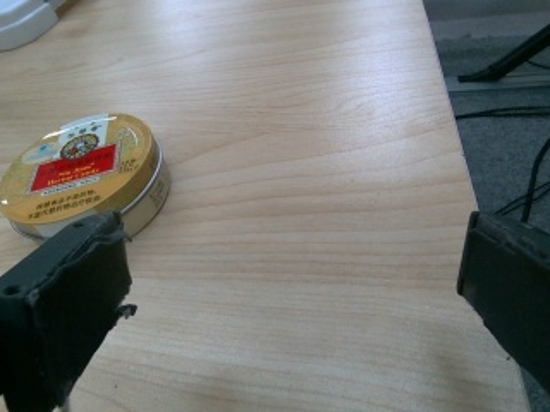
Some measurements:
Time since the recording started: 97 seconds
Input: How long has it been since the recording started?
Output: 97 seconds
Input: The point at (157, 83) is how far from the camera?
Output: approx. 24.0 cm
Input: How far does the tin seen at (83, 174) lie from the point of view of this shot?
Output: approx. 15.1 cm
Input: Quick one: depth of the point at (246, 18)?
Output: approx. 28.7 cm
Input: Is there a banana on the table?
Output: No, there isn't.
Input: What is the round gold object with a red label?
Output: A metal tin
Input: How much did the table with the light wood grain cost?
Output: I can't tell the table's price from the photo.
Input: Depth reading at the point at (492, 369)?
Output: approx. 10.4 cm
